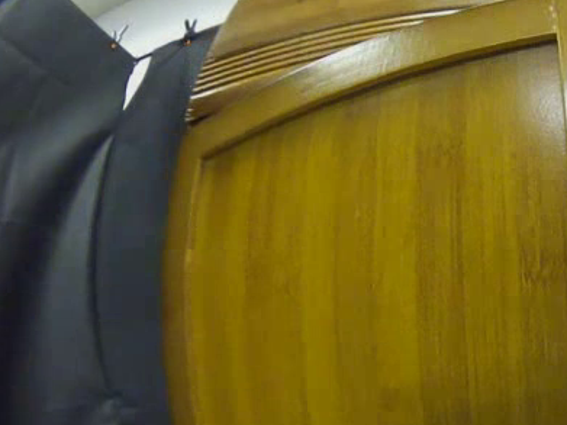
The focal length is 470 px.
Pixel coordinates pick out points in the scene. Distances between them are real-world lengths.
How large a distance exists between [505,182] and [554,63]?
0.059 m

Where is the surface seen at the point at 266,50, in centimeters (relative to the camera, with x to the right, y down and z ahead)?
(-2.8, -13.5, 33.4)

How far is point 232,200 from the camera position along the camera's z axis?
0.845 ft

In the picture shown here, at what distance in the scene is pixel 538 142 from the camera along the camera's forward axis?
14.5 centimetres

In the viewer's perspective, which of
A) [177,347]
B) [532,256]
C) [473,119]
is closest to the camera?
[532,256]

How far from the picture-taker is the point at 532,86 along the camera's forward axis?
6.03 inches

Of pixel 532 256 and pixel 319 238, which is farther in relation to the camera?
pixel 319 238

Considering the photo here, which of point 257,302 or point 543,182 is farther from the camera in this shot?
point 257,302

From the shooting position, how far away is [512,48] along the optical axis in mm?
163

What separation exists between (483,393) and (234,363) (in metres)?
0.136

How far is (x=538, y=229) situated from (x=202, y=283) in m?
0.186

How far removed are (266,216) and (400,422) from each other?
0.417 ft

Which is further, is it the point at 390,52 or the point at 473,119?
the point at 390,52

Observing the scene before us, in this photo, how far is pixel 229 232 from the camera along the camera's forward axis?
0.830 ft

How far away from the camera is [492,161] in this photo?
155mm

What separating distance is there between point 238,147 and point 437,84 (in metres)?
0.122

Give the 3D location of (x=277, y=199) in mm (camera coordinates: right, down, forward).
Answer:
(-3, -7, 230)

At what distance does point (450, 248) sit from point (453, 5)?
21.5 centimetres

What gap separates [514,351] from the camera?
0.131 m

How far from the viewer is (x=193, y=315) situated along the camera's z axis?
265mm

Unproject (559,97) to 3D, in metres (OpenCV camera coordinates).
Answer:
(0.091, -0.053, 0.145)

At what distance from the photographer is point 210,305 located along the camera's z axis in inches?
10.00

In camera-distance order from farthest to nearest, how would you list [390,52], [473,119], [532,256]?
[390,52] → [473,119] → [532,256]
